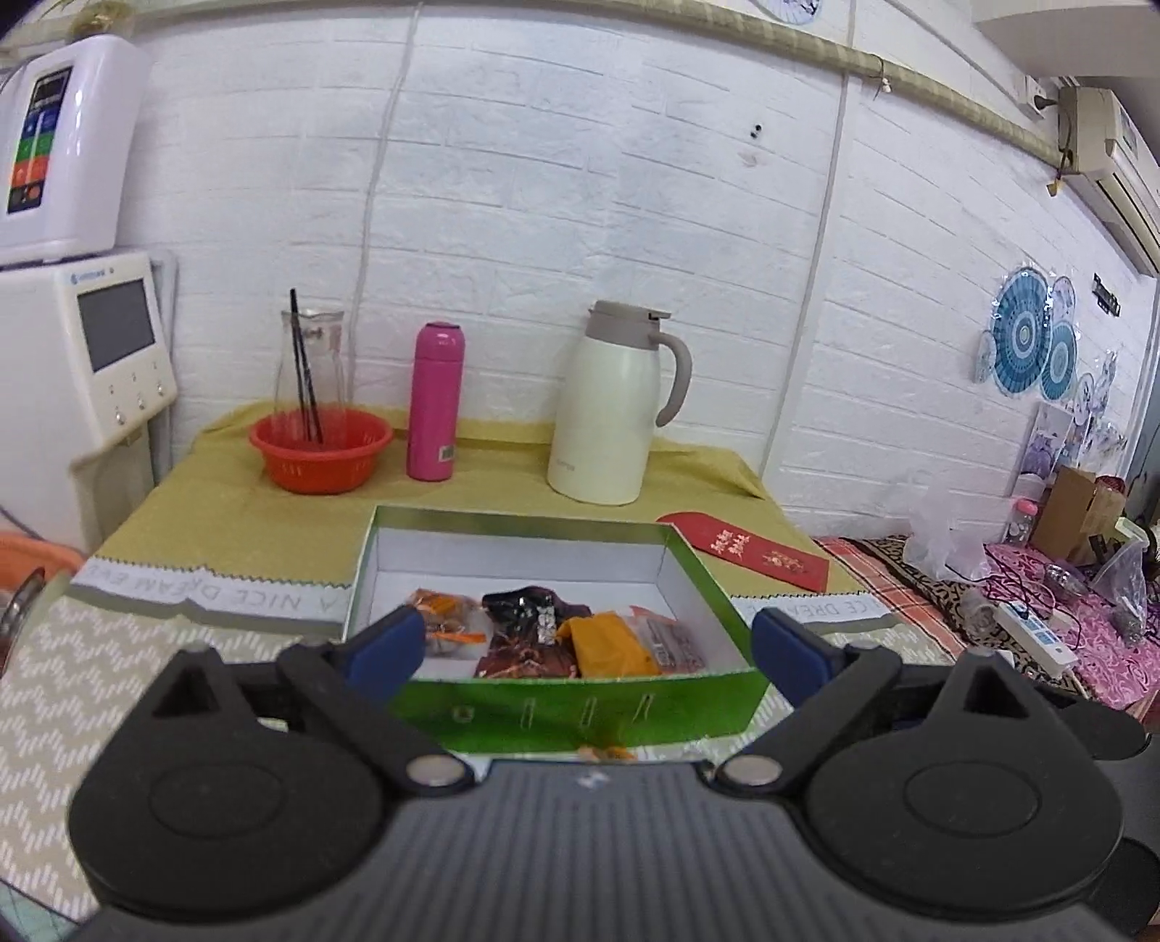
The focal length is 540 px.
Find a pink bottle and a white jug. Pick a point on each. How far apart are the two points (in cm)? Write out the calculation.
Pink bottle: pixel (433, 403), depth ≈ 63.6 cm
White jug: pixel (617, 406), depth ≈ 66.6 cm
Difference across the image ≈ 22.5 cm
Depth difference = 66.6 − 63.6 = 3.0 cm
Total distance = √(difference across the image² + depth difference²) = √(22.5² + 3.0²) = 22.7 cm
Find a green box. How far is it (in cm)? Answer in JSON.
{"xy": [573, 707], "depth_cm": 30.0}
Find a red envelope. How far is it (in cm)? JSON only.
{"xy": [747, 551], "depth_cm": 64.7}
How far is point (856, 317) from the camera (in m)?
0.829
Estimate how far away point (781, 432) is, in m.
0.874
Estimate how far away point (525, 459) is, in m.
0.769
